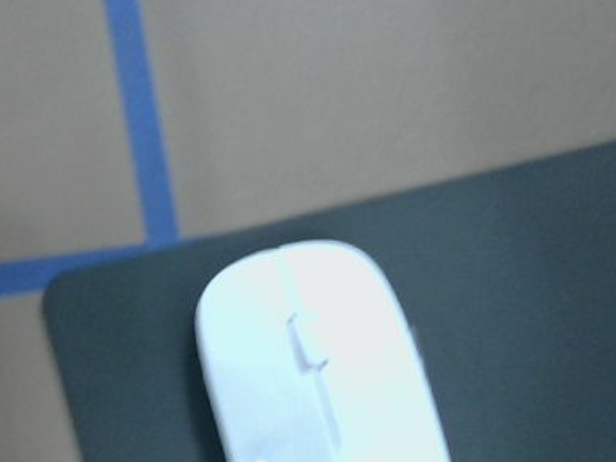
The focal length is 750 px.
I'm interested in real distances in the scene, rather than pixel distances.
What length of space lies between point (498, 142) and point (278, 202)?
0.08 m

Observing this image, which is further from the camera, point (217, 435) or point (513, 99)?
point (513, 99)

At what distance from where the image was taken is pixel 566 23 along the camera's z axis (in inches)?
10.51

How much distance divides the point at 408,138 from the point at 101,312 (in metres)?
0.12

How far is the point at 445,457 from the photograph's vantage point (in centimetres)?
24.7

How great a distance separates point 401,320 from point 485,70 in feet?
0.29

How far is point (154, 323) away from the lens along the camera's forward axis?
0.23m

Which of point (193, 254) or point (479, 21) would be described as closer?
point (193, 254)

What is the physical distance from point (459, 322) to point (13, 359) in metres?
0.14

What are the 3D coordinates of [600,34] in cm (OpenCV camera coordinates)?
(10.0, -6.7, 27.0)

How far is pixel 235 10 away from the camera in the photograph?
244mm

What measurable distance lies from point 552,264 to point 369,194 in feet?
0.22

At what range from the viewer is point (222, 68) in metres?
0.24

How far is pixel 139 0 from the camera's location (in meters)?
0.24

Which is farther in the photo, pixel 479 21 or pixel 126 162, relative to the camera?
pixel 479 21

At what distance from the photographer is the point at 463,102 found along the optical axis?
0.847 ft

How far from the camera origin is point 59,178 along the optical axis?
0.23 meters

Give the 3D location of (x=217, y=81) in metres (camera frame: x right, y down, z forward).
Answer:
(-0.029, -0.048, 0.241)

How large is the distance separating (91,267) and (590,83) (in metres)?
0.18

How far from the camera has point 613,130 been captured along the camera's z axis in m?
0.27

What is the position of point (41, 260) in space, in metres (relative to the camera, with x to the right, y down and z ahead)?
(-0.082, 0.009, 0.226)
